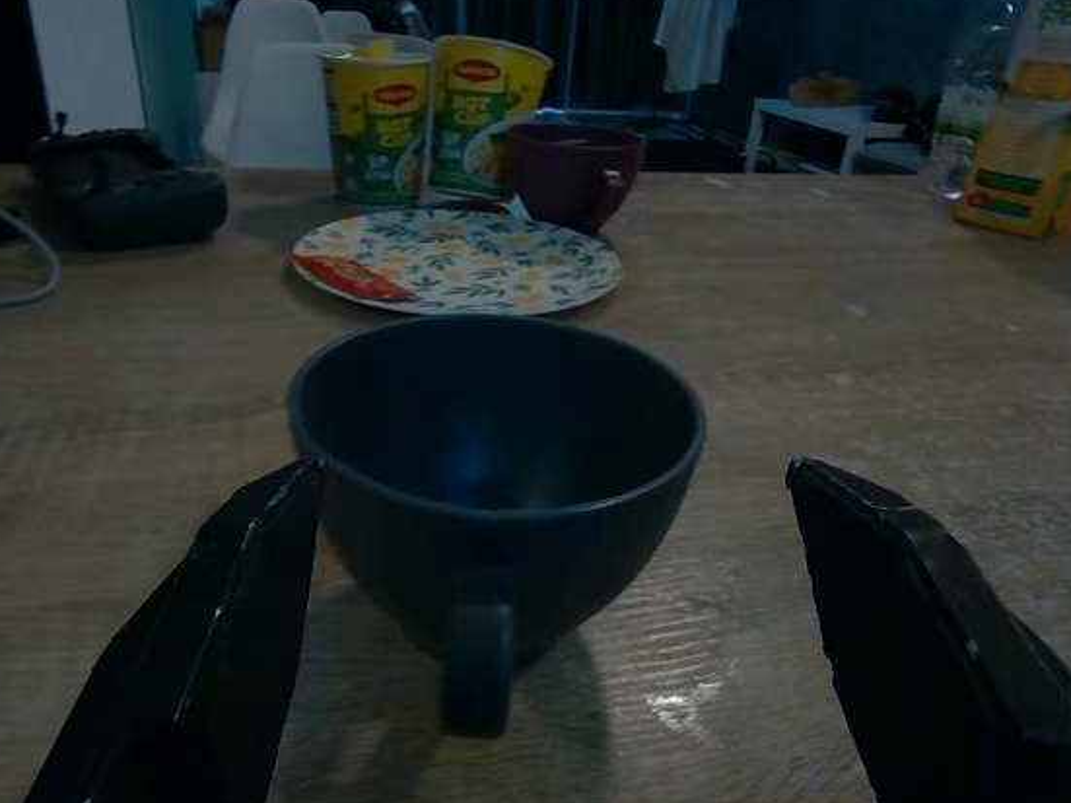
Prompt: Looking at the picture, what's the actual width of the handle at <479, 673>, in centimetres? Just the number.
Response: 1.2

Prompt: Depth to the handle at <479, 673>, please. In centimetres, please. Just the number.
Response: 13.4

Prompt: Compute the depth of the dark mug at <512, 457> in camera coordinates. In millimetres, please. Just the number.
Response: 233

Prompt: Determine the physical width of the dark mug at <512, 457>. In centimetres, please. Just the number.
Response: 9.5

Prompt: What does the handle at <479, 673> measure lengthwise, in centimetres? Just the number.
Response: 3.0

